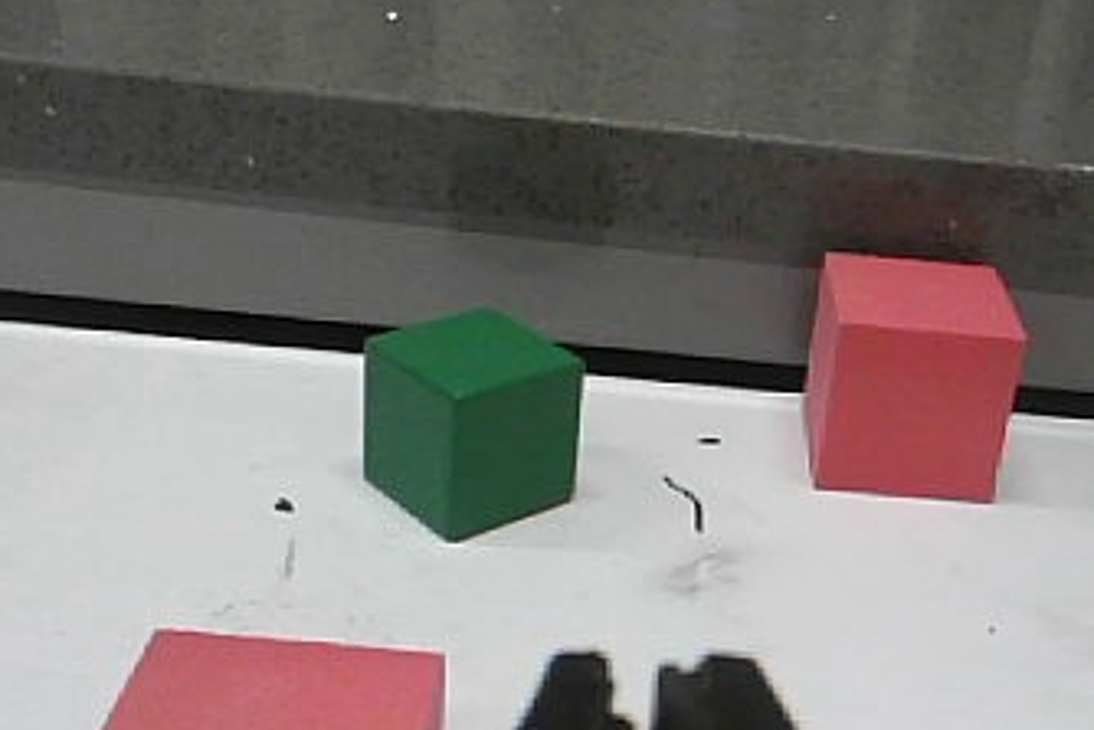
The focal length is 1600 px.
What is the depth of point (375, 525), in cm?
47.7
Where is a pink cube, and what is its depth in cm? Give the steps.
Location: (918, 338)
Edges: (904, 491), (927, 263)
Size in the image = √((927 − 904)² + (491 − 263)²) = 229 px
Actual size ≈ 7.8 cm
Distance from the camera = focal length × actual size ÷ size in the image = 1600 × 7.8 ÷ 229 = 54.5 cm
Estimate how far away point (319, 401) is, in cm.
54.4
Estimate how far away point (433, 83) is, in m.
0.56
